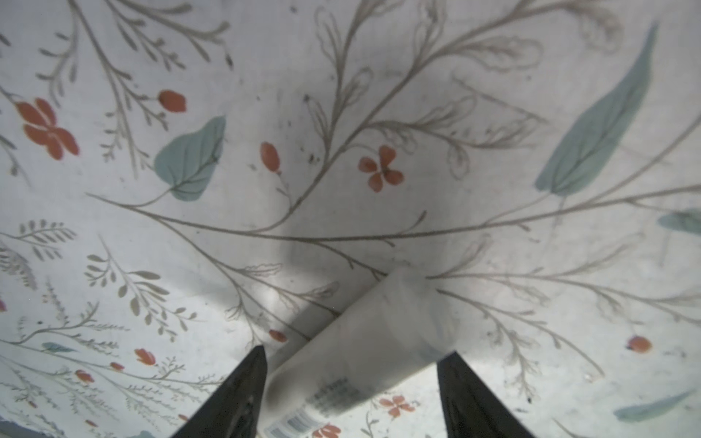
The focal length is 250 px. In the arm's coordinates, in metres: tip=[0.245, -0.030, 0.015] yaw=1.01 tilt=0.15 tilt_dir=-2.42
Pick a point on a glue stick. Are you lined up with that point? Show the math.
Glue stick: at (310, 380)
Where the gripper would land: (348, 361)
Error right in the image ≈ -0.012 m
Error up in the image ≈ 0.002 m
Image right, in the arm's axes = (cos(yaw), sin(yaw)) = (cos(1.01), sin(1.01)) = (0.532, 0.847)
Image up, in the arm's axes = (-sin(yaw), cos(yaw)) = (-0.847, 0.532)
Move = error right × image right + error up × image up = -0.012 × (0.532, 0.847) + 0.002 × (-0.847, 0.532) = (-0.008, -0.009) m
Goal = tip + move = (0.245, -0.030) + (-0.008, -0.009) = (0.237, -0.039) m
Distance to move = √((-0.008)² + (-0.009)²) = 0.012 m
Lined up (within 0.02 m)? 0.012 < 0.02, so yes
